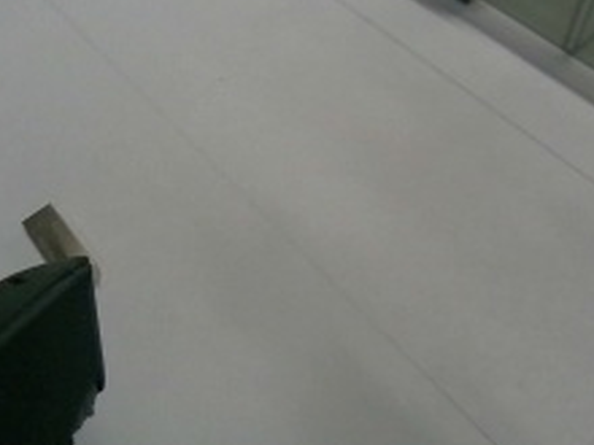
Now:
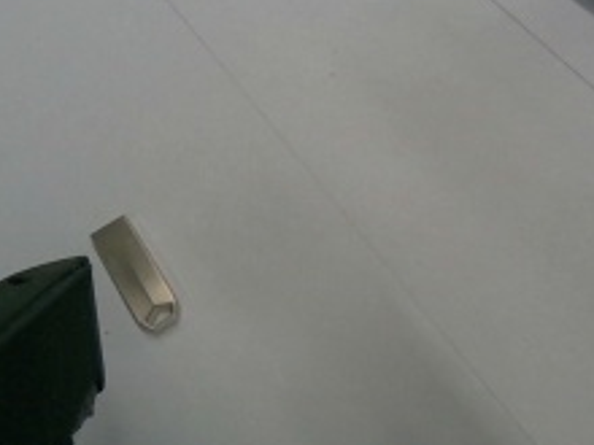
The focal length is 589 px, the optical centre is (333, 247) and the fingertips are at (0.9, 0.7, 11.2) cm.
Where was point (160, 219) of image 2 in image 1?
[83, 206]
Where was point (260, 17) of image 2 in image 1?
[160, 40]
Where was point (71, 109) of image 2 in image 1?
[3, 125]
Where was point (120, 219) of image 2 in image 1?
[47, 207]
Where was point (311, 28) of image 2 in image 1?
[203, 44]
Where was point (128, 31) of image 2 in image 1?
[49, 60]
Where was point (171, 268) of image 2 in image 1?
[95, 247]
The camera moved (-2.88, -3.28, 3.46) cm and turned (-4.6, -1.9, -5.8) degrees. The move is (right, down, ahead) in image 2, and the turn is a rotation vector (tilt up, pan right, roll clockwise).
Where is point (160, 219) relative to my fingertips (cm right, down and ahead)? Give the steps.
Match in image 1: (83, 206)
Lens distortion: small
Without the rotation = (83, 206) rotated by (4.6, 1.9, 5.8) degrees = (111, 135)
Disparity in y = 135 - 219 = -84 px
Pixels from centre = 135 - 247 = -112 px
Depth = (focal length * move down - pixels from centre * move ahead) / disparity = (589 * (-3.28) - (-112) * 3.46) / (-84) = (-1931.92 - (-387.52)) / (-84) = -1544.4 / (-84) = 18.4 cm
Right of the camera = (x - centre x) * depth / focal length = (160 - 333) * 18.4 / 589 = -5.4 cm
Down from the camera = (y - centre y) * depth / focal length = (219 - 247) * 18.4 / 589 = -0.9 cm
Offset = (right, down, depth) - fingertips = (-5.4, -0.9, 18.4) - (0.9, 0.7, 11.2) = (-6.3, -1.6, 7.2) cm
Would closing now pinch that exact spot? no
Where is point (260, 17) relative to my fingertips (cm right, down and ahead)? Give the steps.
Match in image 1: (160, 40)
Lens distortion: small
Without the rotation = (160, 40) rotated by (4.6, 1.9, 5.8) degrees = (200, -29)
Disparity in x = 200 - 260 = -60 px
Pixels from centre = 200 - 333 = -133 px
Depth = (focal length * move right - pixels from centre * move ahead) / disparity = (589 * (-2.88) - (-133) * 3.46) / (-60) = (-1696.32 - (-460.18)) / (-60) = -1236.14 / (-60) = 20.6 cm
Right of the camera = (x - centre x) * depth / focal length = (260 - 333) * 20.6 / 589 = -2.6 cm
Down from the camera = (y - centre y) * depth / focal length = (17 - 247) * 20.6 / 589 = -8.0 cm
Offset = (right, down, depth) - fingertips = (-2.6, -8.0, 20.6) - (0.9, 0.7, 11.2) = (-3.5, -8.7, 9.4) cm
Would closing now pinch that exact spot? no
